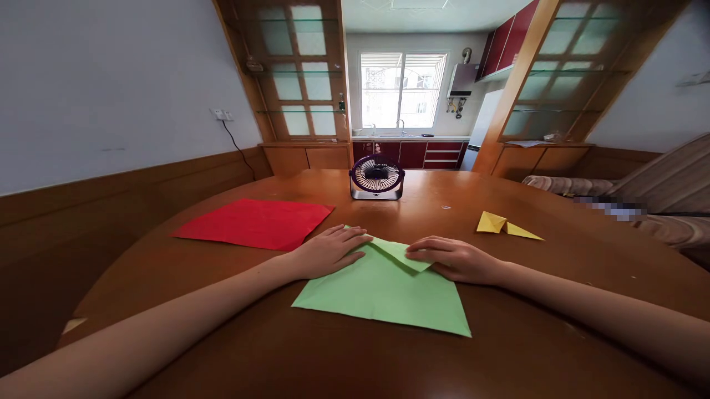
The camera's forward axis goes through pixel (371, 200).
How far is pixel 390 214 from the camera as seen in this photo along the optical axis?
1.542ft

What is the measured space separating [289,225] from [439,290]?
1.127 ft

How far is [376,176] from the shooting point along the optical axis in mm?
524

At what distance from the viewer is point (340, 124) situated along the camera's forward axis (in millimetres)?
1856

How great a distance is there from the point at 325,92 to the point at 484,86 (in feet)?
9.515

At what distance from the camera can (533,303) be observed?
0.743 ft

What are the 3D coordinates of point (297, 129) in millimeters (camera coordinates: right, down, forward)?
(-790, -1010, 1885)

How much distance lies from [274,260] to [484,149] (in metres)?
2.306

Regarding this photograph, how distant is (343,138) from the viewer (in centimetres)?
191.0

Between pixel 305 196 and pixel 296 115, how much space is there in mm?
1700

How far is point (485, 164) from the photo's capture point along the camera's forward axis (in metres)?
1.894

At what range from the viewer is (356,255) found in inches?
11.84

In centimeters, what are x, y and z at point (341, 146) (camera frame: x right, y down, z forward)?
(-28.2, -66.9, 165.0)

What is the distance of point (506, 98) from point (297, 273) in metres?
2.293

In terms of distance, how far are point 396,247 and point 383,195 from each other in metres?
0.295

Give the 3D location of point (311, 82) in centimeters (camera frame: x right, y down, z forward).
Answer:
(-52.4, -139.2, 155.7)

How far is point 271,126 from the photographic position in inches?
73.43

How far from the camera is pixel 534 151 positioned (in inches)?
67.16
